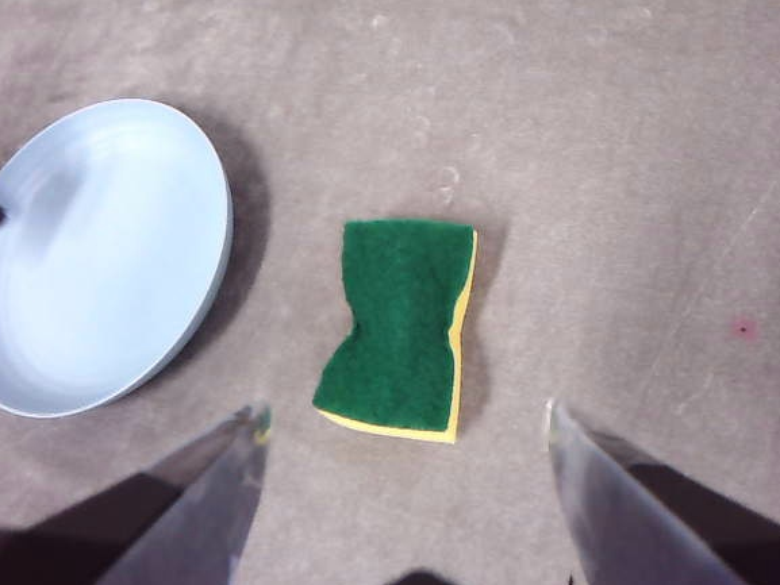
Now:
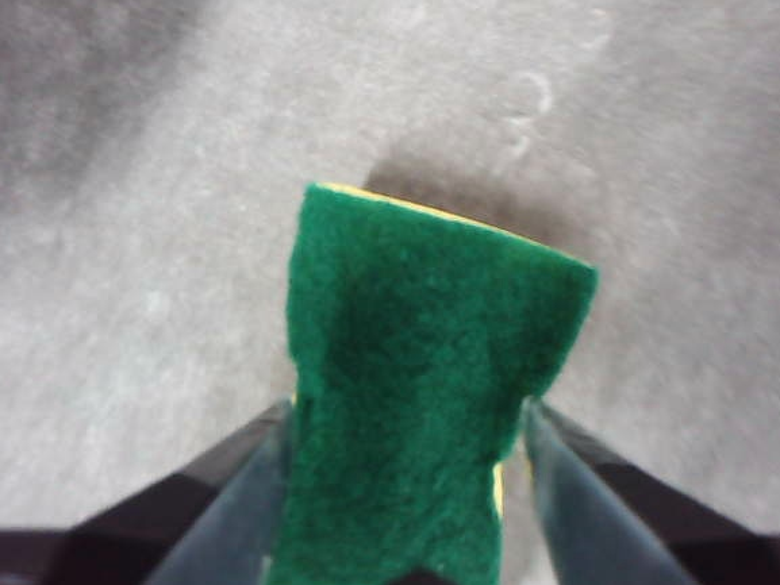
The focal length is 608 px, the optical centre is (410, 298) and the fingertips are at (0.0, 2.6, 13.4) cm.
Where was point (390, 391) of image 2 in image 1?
[389, 294]
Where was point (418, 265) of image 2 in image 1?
[393, 240]
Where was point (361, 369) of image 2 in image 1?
[375, 291]
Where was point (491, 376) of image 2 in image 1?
[434, 284]
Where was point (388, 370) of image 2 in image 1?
[387, 288]
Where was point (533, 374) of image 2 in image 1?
[453, 278]
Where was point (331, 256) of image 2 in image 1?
[358, 247]
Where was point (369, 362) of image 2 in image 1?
[378, 287]
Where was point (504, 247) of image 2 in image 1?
[428, 224]
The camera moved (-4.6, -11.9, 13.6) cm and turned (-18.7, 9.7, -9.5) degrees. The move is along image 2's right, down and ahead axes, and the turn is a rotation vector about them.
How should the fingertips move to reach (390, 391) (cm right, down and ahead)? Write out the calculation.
Match in image 1: (389, 294)
Lens distortion: small
Without the rotation = (389, 294) rotated by (18.7, -9.7, 9.5) degrees = (298, 73)
Shift in y = 73 - 391 = -318 px
Pixels from centre = 73 - 298 = -225 px
Depth = (focal length * move down - pixels from centre * move ahead) / shift = (608 * (-11.9) - (-225) * 13.6) / (-318) = (-7235.2 - (-3060)) / (-318) = -4175.2 / (-318) = 13.1 cm
Right of the camera = (x - centre x) * depth / focal length = (390 - 410) * 13.1 / 608 = -0.4 cm
Down from the camera = (y - centre y) * depth / focal length = (391 - 298) * 13.1 / 608 = 2.0 cm
Offset = (right, down, depth) - fingertips = (-0.4, 2.0, 13.1) - (0.0, 2.6, 13.4) = (-0.4, -0.6, -0.3) cm
Between the fingers? yes
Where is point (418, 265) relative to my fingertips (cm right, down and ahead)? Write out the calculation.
Match in image 1: (393, 240)
Lens distortion: small
Without the rotation = (393, 240) rotated by (18.7, -9.7, 9.5) degrees = (310, 11)
Shift in y = 11 - 265 = -254 px
Pixels from centre = 11 - 298 = -287 px
Depth = (focal length * move down - pixels from centre * move ahead) / shift = (608 * (-11.9) - (-287) * 13.6) / (-254) = (-7235.2 - (-3903.2)) / (-254) = -3332 / (-254) = 13.1 cm
Right of the camera = (x - centre x) * depth / focal length = (418 - 410) * 13.1 / 608 = 0.2 cm
Down from the camera = (y - centre y) * depth / focal length = (265 - 298) * 13.1 / 608 = -0.7 cm
Offset = (right, down, depth) - fingertips = (0.2, -0.7, 13.1) - (0.0, 2.6, 13.4) = (0.2, -3.3, -0.3) cm
Between the fingers? no
